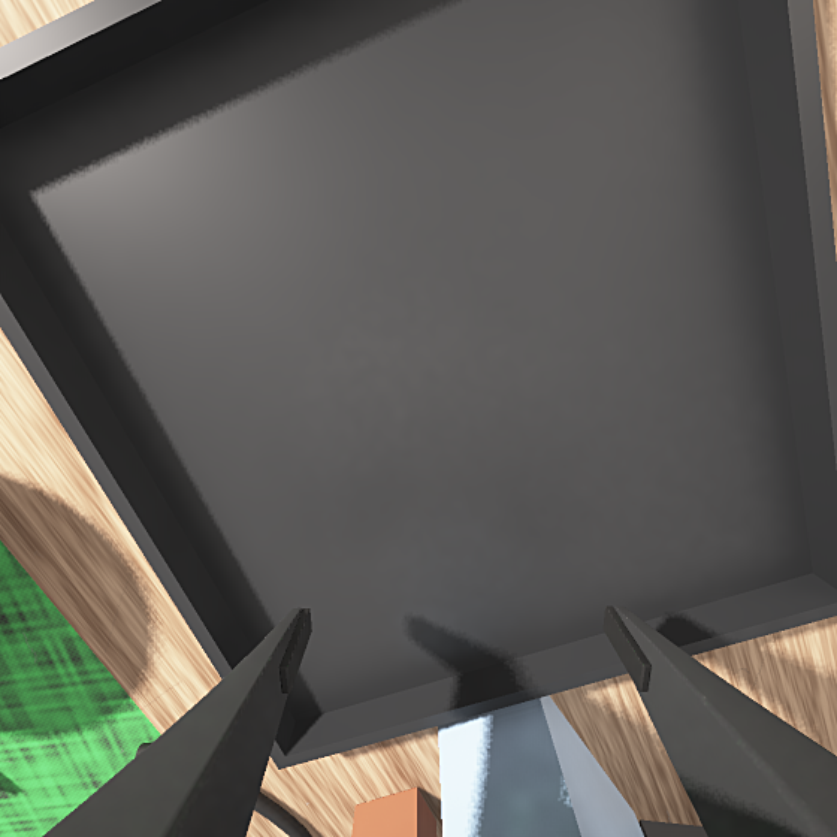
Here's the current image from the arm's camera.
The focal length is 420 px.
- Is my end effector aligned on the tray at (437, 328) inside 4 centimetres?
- No
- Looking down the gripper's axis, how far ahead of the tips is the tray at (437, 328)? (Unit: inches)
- 0.8 inches
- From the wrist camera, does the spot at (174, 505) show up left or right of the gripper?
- Left
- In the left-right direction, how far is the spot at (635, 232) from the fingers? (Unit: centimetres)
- 5.1 centimetres right
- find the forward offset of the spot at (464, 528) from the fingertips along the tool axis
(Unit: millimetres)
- 23 millimetres
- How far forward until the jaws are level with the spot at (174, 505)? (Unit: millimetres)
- 23 millimetres
